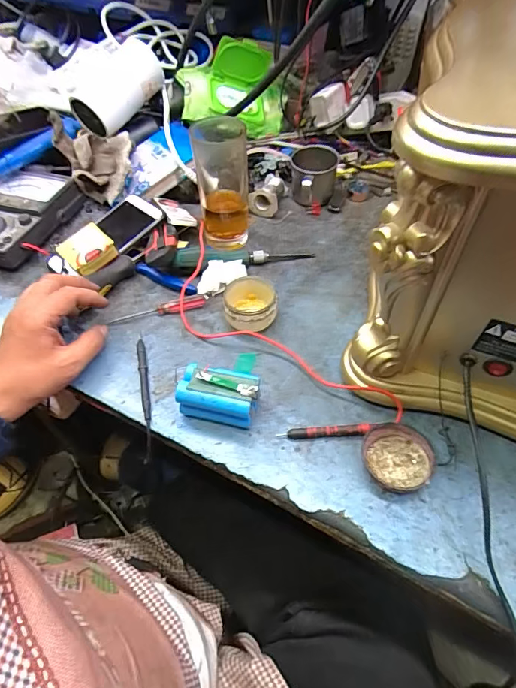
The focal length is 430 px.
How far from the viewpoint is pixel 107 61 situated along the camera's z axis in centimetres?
76.1

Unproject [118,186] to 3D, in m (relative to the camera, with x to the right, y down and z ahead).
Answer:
(-0.201, -0.226, 0.615)

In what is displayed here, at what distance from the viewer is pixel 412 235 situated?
0.933ft

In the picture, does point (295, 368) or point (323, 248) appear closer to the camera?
point (295, 368)

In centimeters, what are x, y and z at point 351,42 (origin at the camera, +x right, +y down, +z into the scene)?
(17.2, -55.3, 79.1)

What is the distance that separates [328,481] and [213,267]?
30.0cm

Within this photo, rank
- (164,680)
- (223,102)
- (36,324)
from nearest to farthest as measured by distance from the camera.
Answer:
1. (164,680)
2. (36,324)
3. (223,102)

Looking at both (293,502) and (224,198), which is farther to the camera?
(224,198)

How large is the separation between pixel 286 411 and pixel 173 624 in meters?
0.239

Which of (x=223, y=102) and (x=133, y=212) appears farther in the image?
(x=223, y=102)

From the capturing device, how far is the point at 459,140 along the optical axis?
0.231 m

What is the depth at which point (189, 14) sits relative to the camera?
72.2 cm

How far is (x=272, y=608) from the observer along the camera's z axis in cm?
46.2

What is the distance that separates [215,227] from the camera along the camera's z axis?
2.000ft

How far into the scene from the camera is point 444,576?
0.336 m

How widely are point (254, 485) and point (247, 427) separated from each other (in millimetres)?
56

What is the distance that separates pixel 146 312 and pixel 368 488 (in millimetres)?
317

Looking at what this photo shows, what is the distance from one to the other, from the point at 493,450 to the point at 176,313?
1.202ft

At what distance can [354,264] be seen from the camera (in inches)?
22.62

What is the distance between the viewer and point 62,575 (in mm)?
360

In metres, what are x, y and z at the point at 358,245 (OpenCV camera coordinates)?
(0.140, -0.136, 0.596)

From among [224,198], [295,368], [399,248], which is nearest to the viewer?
[399,248]

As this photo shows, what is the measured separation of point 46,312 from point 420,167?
0.352 meters
